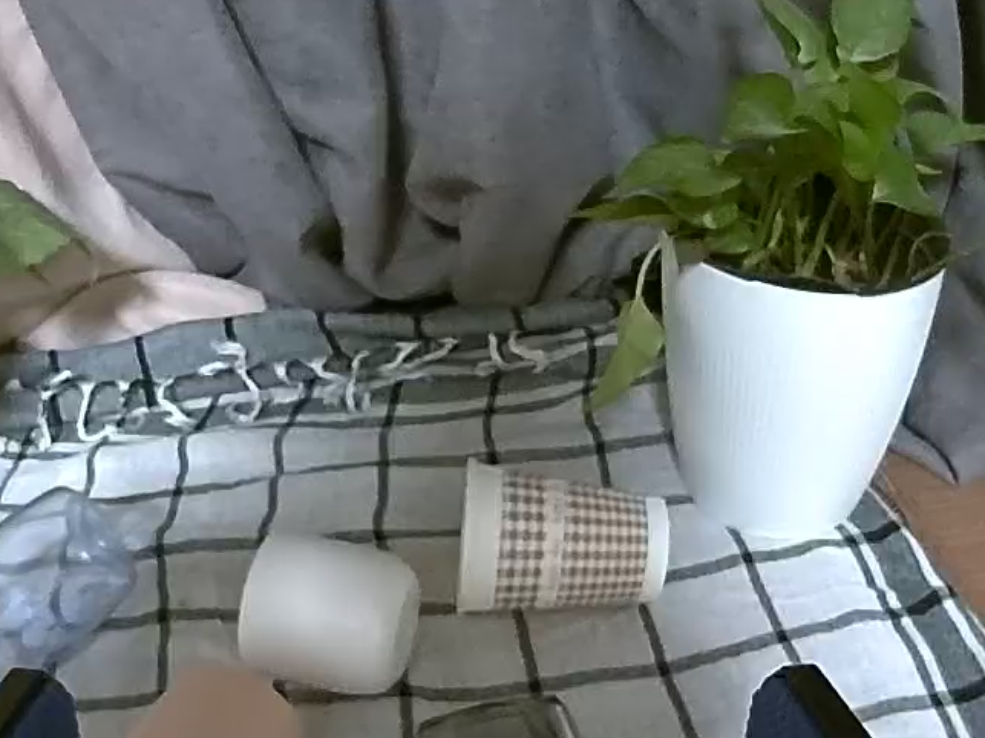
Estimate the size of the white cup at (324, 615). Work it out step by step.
Real size ≈ 7.6 cm
Edge pixels: (239, 605), (417, 626)
Size in the image = sqrt((417 - 239)^2 + (626 - 605)^2) = 179 px
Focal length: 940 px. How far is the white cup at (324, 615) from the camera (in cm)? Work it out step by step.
Depth = focal length * real size / size in the image = 940 * 7.6 / 179 = 39.9 cm
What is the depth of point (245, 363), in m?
0.60
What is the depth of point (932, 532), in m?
0.46
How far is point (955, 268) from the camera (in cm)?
47.8
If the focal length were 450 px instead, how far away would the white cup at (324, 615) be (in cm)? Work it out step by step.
Depth = focal length * real size / size in the image = 450 * 7.6 / 179 = 19.1 cm
